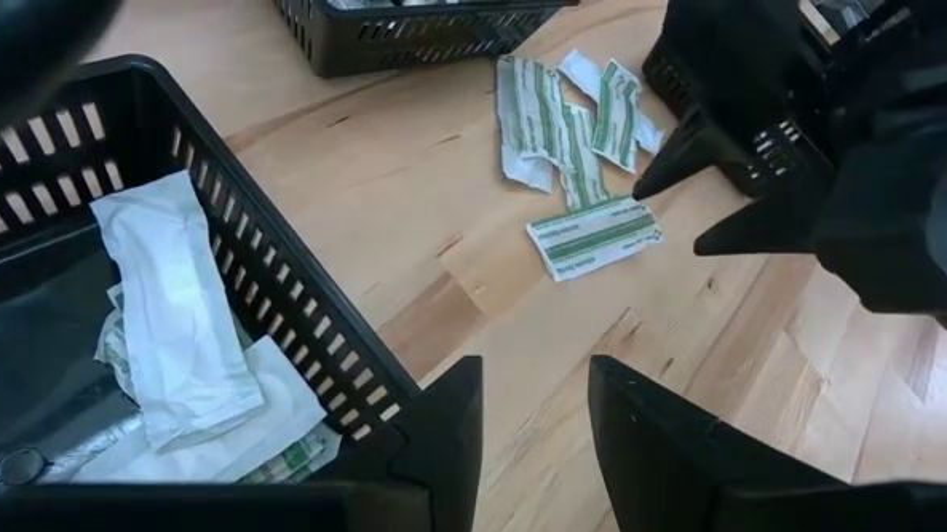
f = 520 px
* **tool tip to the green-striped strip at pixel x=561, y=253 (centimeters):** 17.6
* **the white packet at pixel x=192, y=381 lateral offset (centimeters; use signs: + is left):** 10.3
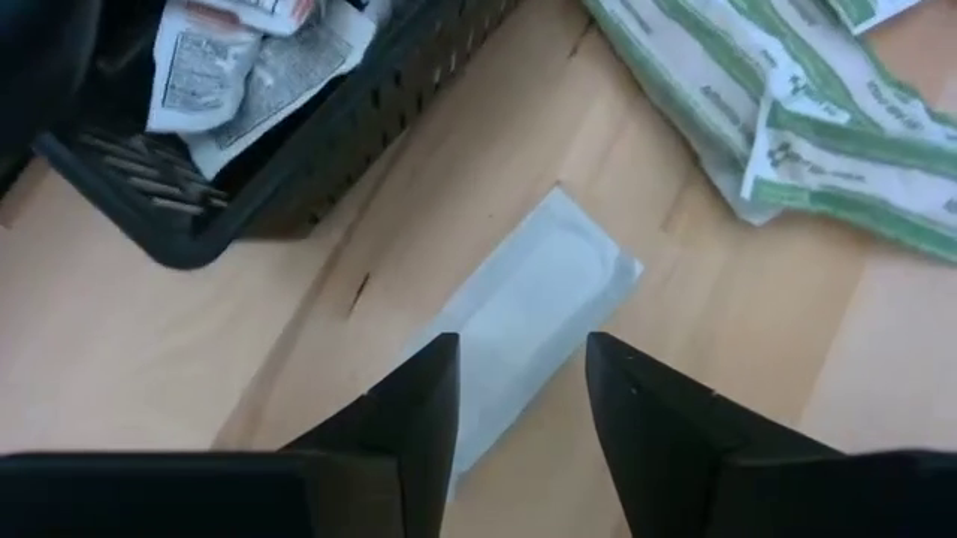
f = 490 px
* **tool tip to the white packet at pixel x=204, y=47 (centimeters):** 12.0
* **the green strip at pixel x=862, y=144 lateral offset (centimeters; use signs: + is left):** -8.7
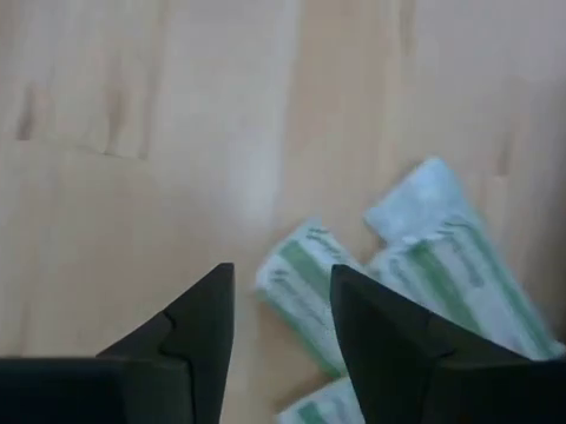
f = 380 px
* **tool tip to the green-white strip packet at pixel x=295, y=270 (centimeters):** 3.8
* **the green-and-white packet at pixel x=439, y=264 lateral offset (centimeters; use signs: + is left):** -6.9
